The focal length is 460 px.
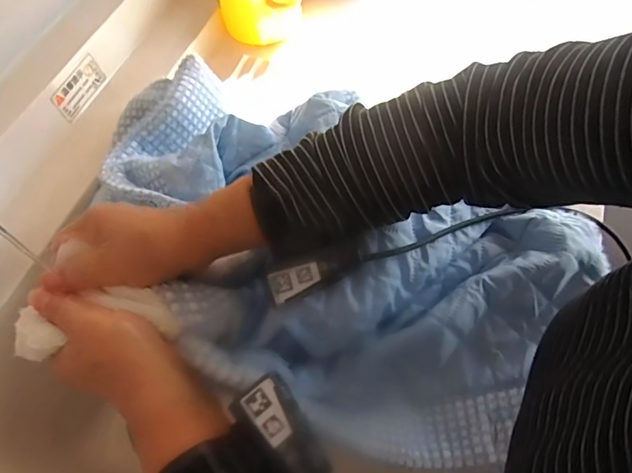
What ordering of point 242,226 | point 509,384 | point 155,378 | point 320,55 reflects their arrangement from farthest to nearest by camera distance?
point 320,55 > point 509,384 > point 242,226 > point 155,378

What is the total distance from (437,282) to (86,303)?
0.862 feet

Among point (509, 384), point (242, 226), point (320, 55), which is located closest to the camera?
point (242, 226)

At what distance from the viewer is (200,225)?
31.2 centimetres

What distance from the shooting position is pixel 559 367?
0.798 ft

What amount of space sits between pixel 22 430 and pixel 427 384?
0.398m

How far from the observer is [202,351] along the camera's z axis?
303 millimetres

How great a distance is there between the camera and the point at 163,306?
0.319m

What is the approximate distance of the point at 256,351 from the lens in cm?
34.4

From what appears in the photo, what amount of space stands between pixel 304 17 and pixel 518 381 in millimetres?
615

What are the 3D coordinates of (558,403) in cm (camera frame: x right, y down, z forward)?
(12.5, 8.6, 23.1)

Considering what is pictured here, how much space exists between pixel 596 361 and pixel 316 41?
27.67 inches

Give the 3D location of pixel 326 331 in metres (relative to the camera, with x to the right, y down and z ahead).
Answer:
(0.009, 0.071, 0.346)

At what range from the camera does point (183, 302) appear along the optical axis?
32.2 centimetres

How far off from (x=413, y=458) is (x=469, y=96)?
25.8 cm

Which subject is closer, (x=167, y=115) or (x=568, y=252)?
(x=568, y=252)

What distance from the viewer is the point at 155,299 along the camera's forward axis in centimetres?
32.0

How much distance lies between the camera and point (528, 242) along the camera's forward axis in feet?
1.265

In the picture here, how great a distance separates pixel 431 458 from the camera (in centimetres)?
34.2

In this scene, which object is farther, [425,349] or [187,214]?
[425,349]

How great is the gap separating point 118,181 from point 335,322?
0.235 metres

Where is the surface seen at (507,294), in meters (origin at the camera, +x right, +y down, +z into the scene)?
(0.153, 0.046, 0.362)

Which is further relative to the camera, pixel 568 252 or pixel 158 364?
pixel 568 252
